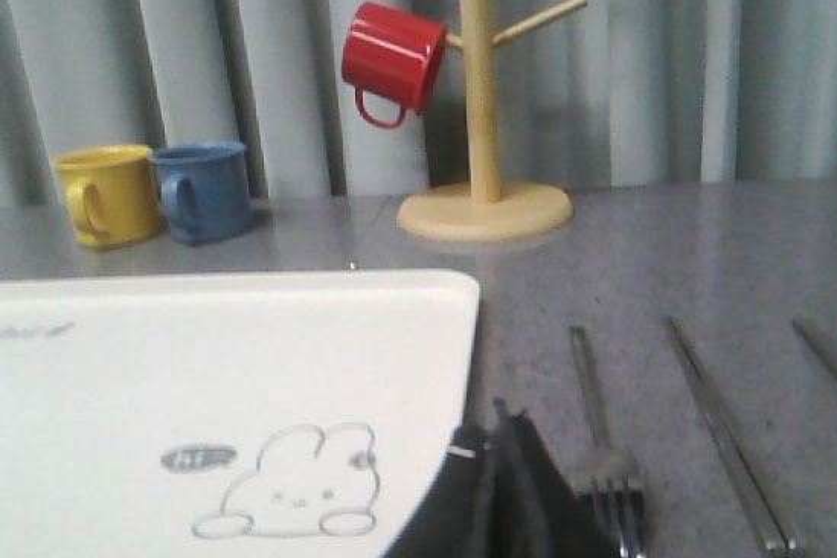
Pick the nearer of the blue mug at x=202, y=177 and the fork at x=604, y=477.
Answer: fork
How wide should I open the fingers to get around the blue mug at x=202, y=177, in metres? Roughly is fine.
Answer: 0.07
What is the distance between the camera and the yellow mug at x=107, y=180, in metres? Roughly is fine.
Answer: 0.59
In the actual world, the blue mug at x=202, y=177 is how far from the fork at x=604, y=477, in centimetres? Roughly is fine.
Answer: 43
